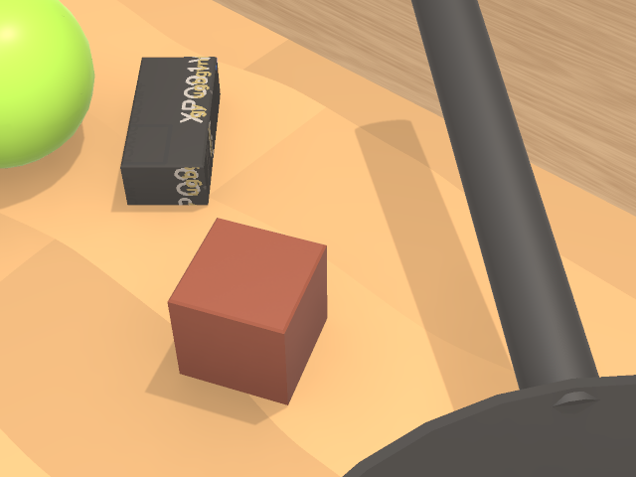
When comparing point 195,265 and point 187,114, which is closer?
point 195,265

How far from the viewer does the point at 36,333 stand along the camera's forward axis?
357 mm

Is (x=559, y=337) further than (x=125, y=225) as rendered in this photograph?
No

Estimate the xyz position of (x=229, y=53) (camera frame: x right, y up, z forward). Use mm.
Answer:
(-38, 79, 460)

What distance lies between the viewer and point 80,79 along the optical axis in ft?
1.275

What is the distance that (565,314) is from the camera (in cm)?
29.9

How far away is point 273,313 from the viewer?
0.314m

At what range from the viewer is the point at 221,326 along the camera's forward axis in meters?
0.318

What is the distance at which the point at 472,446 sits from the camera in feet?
0.924

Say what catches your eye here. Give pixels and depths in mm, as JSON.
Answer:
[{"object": "box", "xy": [172, 131], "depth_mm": 395}]

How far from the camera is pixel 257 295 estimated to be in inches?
12.55

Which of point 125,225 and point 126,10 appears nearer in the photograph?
point 125,225

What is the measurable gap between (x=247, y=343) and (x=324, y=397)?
35 millimetres

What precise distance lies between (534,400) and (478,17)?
140 millimetres

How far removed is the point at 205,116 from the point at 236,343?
111 mm

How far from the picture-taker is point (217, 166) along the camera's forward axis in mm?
412

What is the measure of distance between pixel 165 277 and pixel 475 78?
12.5 centimetres

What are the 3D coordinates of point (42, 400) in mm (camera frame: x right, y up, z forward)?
(-86, -51, 338)
